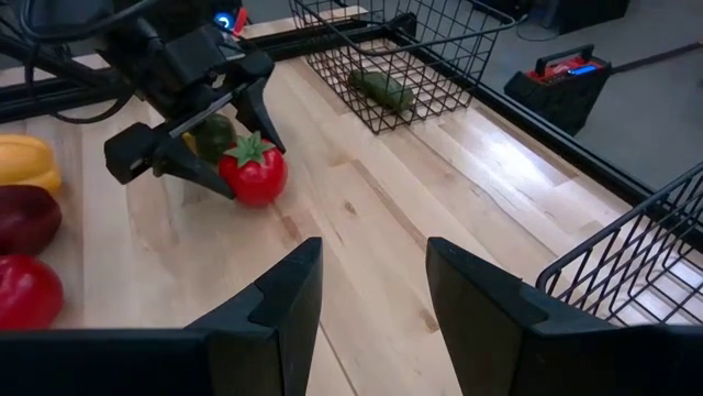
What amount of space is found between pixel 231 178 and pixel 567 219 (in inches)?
13.74

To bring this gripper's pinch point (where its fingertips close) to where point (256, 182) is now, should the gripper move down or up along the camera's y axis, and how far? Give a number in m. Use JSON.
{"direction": "up", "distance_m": 0.032}

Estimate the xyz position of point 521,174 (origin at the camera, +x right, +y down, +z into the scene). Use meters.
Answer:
(0.205, -0.026, 0.425)

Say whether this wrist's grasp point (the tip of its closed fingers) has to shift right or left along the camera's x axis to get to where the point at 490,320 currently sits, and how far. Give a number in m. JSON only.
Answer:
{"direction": "right", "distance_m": 0.017}

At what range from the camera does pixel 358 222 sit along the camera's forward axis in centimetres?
37.4

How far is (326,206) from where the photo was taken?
1.280ft

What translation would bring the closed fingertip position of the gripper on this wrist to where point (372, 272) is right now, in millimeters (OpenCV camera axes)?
(12, 52, 222)

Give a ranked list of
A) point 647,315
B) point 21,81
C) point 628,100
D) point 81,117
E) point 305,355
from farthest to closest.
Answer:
point 628,100
point 21,81
point 81,117
point 647,315
point 305,355

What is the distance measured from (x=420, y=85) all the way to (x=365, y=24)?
0.757ft

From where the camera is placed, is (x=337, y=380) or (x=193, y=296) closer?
(x=337, y=380)

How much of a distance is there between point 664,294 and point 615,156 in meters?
1.752

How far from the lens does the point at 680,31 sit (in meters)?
2.763

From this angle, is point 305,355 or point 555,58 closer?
point 305,355

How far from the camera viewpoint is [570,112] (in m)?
1.645

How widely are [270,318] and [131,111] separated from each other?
1.875 feet

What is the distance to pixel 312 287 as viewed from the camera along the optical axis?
0.281ft

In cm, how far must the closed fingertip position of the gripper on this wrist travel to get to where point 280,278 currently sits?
4.1

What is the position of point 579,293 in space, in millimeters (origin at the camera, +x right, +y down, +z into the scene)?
(205, 86, 316)

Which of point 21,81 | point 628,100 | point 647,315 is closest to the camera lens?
point 647,315

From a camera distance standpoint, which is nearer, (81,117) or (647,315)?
(647,315)

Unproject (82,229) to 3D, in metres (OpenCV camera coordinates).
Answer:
(-0.275, 0.034, 0.366)

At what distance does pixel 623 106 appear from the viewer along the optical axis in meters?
2.041

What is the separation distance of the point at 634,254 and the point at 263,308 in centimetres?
31.8

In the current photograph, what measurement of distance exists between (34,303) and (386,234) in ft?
0.960

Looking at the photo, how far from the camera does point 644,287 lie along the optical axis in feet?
1.039

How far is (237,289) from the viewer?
31.9cm

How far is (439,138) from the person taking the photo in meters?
0.476
